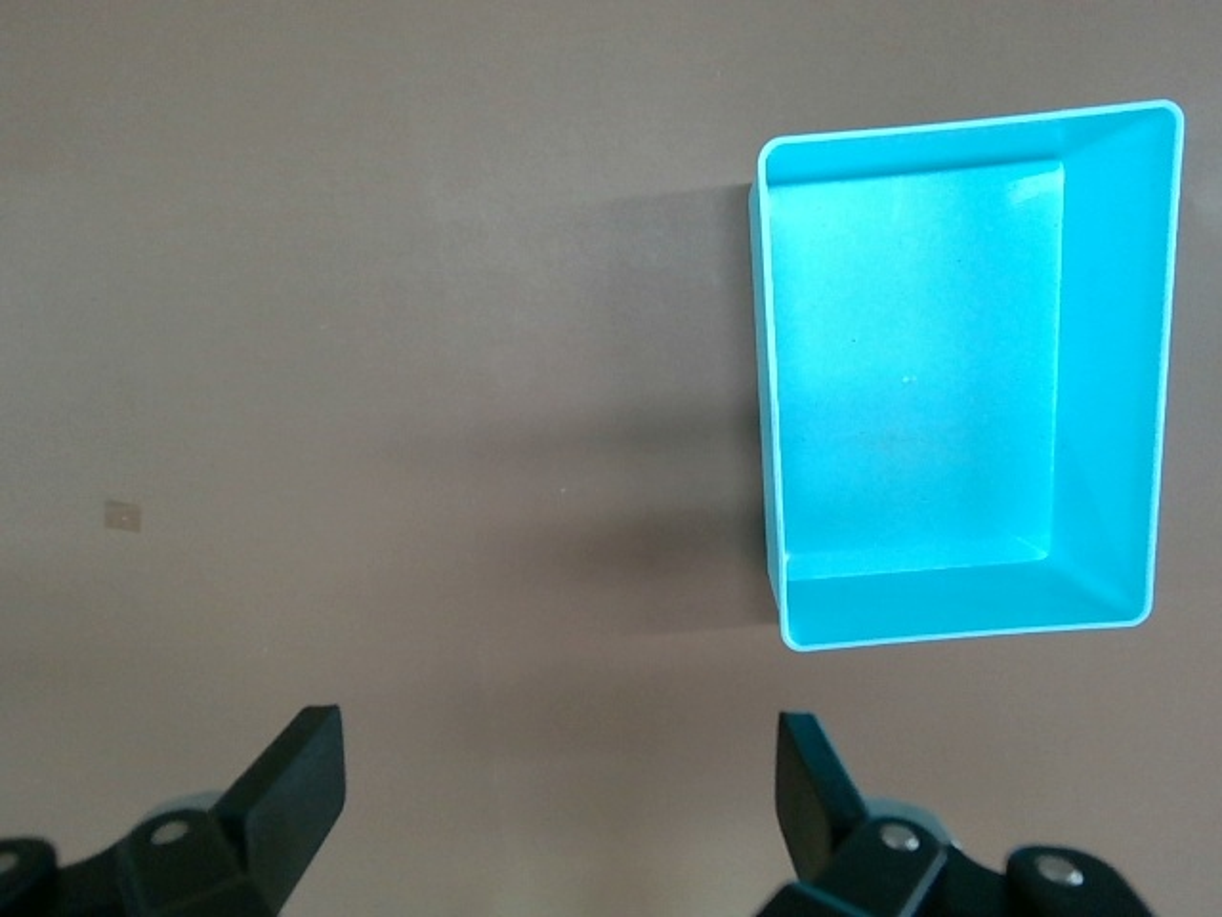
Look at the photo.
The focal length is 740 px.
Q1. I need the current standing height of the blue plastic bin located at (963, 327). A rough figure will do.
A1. 10 cm.

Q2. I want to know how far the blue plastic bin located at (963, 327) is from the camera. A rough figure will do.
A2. 54 cm.

